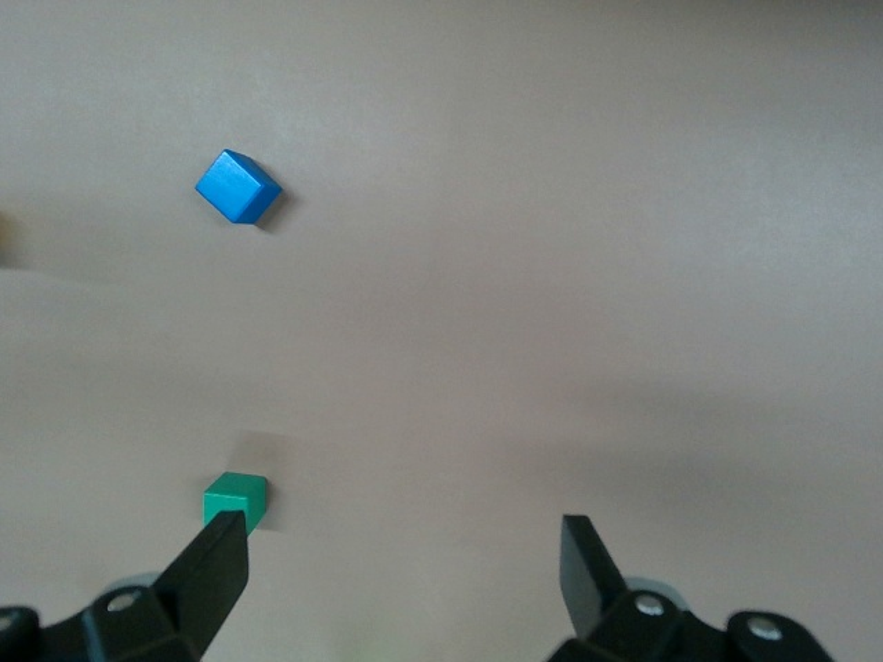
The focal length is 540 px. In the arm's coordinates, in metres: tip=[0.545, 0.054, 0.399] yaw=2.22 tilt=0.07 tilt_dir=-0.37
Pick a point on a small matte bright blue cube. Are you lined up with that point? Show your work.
Small matte bright blue cube: pixel (236, 188)
Going straight down, the gripper lands at: (454, 330)
Offset right in the picture ≈ -0.200 m
Offset up in the picture ≈ 0.145 m
Picture right, in the arm's axes = (cos(yaw), sin(yaw)) = (cos(2.22), sin(2.22)) = (-0.605, 0.797)
Picture up, in the arm's axes = (-sin(yaw), cos(yaw)) = (-0.797, -0.605)
Move = offset right · picture right + offset up · picture up = -0.200 · (-0.605, 0.797) + 0.145 · (-0.797, -0.605) = (0.005, -0.247) m
Target = tip + move = (0.545, 0.054) + (0.005, -0.247) = (0.550, -0.193) m
Length of the move = √(0.005² + (-0.247)²) = 0.247 m
Lined up (within 0.02 m)? 0.247 ≥ 0.02, so no
